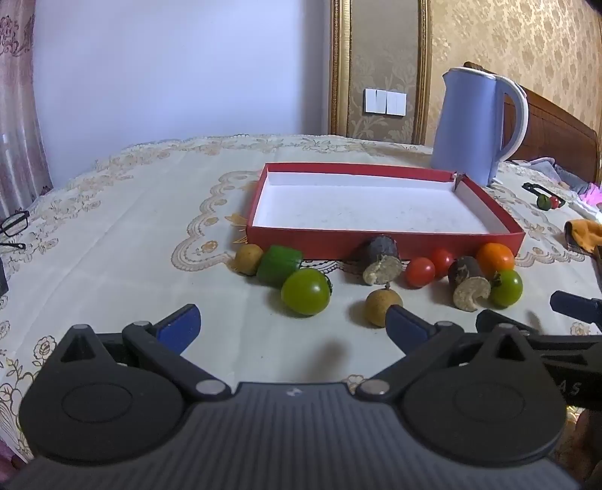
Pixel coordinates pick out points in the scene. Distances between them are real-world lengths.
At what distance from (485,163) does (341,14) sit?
0.697 metres

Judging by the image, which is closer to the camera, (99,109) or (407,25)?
(407,25)

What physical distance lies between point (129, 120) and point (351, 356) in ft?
3.596

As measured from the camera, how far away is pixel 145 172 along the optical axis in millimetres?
495

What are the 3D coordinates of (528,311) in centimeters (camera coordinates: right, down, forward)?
(22.1, 6.9, 18.7)

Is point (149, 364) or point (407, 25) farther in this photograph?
point (407, 25)

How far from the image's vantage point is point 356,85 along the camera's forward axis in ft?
2.850

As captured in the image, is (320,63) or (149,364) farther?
(320,63)

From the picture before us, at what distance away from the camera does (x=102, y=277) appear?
0.748 ft

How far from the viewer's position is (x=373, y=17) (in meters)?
0.739

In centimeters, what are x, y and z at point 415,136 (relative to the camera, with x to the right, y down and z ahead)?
(48.9, -40.4, 99.3)

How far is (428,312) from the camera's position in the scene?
0.662 feet

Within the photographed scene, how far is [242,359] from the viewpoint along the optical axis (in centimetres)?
16.8

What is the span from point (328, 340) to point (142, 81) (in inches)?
42.17

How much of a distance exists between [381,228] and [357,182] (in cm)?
12.0

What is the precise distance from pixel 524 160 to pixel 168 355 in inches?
62.85

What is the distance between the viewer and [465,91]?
40.6 cm

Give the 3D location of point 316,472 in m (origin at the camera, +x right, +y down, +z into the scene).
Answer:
(0.004, 0.042, 0.037)

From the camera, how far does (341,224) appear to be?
0.315 m

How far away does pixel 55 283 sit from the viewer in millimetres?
212

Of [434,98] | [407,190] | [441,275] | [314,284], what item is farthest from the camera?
[434,98]

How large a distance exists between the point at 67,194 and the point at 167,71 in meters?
0.654

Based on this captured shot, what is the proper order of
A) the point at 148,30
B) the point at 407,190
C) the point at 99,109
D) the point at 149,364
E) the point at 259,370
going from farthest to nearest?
the point at 99,109, the point at 148,30, the point at 407,190, the point at 259,370, the point at 149,364
